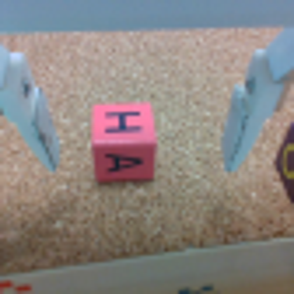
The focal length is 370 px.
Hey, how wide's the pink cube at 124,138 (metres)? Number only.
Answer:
0.03
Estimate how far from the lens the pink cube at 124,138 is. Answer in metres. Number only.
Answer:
0.20
